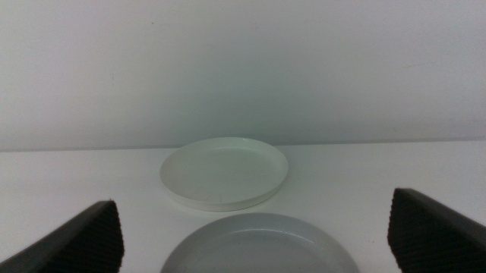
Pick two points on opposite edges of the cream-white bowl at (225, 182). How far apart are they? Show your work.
Actual size ≈ 18.5 cm
Edges: (159, 174), (287, 174)
Size in the image = 287 − 159 = 128 px
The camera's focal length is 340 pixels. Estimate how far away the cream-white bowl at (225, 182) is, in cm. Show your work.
Distance = focal length × actual size ÷ size in the image = 340 × 18.5 ÷ 128 = 49.1 cm
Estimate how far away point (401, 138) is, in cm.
67.8
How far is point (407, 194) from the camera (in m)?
0.11
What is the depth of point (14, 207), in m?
0.43
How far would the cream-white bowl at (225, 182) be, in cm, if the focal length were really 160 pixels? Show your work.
Distance = focal length × actual size ÷ size in the image = 160 × 18.5 ÷ 128 = 23.1 cm
